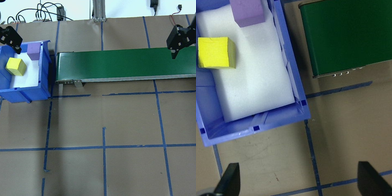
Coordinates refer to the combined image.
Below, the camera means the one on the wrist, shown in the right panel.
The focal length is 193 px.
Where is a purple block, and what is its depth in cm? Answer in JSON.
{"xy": [247, 11], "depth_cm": 38.0}
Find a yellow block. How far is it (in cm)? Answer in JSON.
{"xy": [216, 53], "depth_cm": 38.1}
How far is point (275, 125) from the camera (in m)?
0.34
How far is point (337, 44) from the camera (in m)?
0.40
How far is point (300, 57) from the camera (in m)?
0.48
